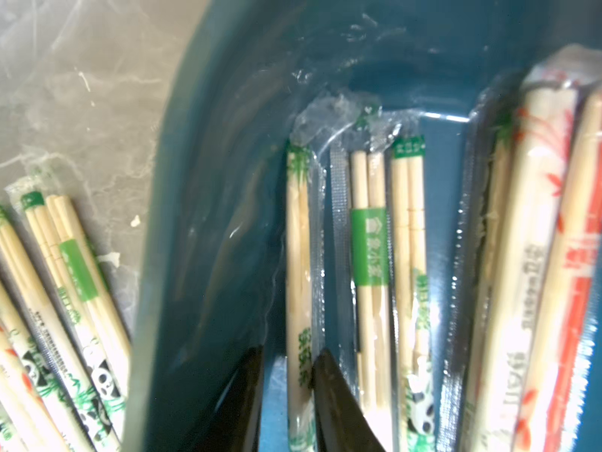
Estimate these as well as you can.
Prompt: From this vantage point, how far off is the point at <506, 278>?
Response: It's about 8.4 cm away.

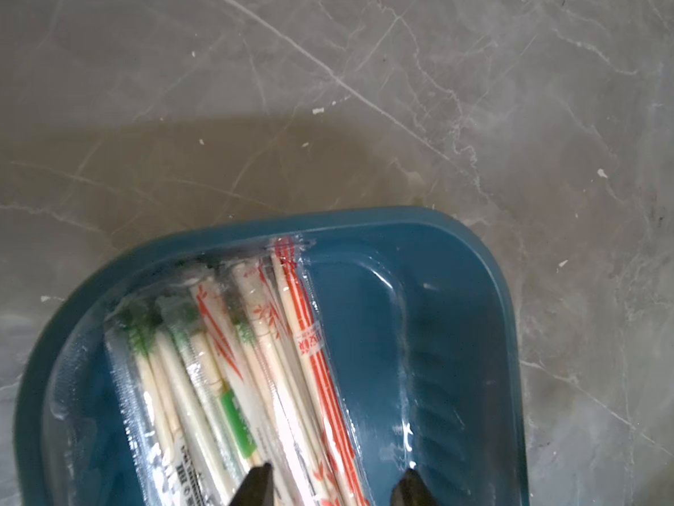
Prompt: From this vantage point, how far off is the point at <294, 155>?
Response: It's about 18.3 cm away.

